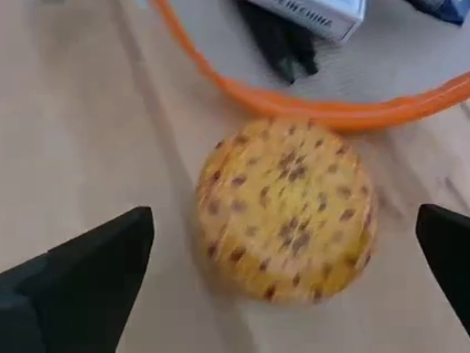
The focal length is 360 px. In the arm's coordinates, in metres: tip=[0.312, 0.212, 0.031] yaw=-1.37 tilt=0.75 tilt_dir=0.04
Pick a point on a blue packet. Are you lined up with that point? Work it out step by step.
Blue packet: pixel (448, 10)
Where the gripper would land, going straight down: (282, 220)
Error right in the image ≈ 0.096 m
Error up in the image ≈ 0.115 m
Image right, in the arm's axes = (cos(yaw), sin(yaw)) = (cos(-1.37), sin(-1.37)) = (0.199, -0.980)
Image up, in the arm's axes = (-sin(yaw), cos(yaw)) = (0.980, 0.199)
Move = error right * image right + error up * image up = 0.096 * (0.199, -0.980) + 0.115 * (0.980, 0.199) = (0.132, -0.071) m
Goal = tip + move = (0.312, 0.212) + (0.132, -0.071) = (0.444, 0.141) m
Length of the move = sqrt(0.132^2 + (-0.071)^2) = 0.150 m
Lined up (within 0.02 m)? 0.150 >= 0.02, so no
